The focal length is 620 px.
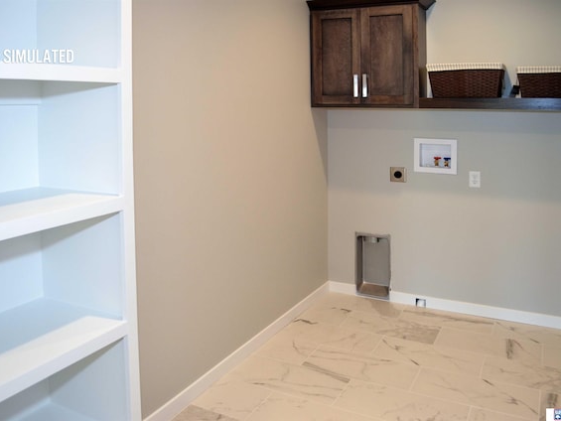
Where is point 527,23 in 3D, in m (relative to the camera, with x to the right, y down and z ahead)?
(1.46, -1.10, 3.67)

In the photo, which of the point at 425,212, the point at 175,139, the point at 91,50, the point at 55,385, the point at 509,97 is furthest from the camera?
the point at 425,212

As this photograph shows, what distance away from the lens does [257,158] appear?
356 cm

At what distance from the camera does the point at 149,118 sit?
106 inches

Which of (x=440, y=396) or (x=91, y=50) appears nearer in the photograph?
(x=91, y=50)

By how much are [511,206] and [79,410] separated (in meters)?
2.94

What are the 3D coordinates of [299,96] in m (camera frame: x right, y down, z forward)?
(0.12, -0.74, 4.01)

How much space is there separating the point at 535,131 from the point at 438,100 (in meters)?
0.65

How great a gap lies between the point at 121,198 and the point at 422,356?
93.5 inches

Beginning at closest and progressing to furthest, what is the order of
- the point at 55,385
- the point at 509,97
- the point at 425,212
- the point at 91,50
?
the point at 91,50 → the point at 55,385 → the point at 509,97 → the point at 425,212

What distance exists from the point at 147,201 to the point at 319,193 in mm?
1875

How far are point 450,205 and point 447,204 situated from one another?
2cm

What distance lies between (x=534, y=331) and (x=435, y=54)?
1854mm

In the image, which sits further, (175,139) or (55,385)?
(175,139)

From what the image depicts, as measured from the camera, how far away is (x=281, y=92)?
12.4 feet

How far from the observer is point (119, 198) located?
174 centimetres

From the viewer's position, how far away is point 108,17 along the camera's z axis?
1.69 m

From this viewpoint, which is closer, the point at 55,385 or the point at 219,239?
the point at 55,385

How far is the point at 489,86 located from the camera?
354 centimetres

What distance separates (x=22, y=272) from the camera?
2.04 meters

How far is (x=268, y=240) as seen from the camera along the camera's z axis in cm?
376

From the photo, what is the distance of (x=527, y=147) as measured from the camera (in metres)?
3.83

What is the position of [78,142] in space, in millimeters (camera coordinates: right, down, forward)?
(-609, -206, 1869)
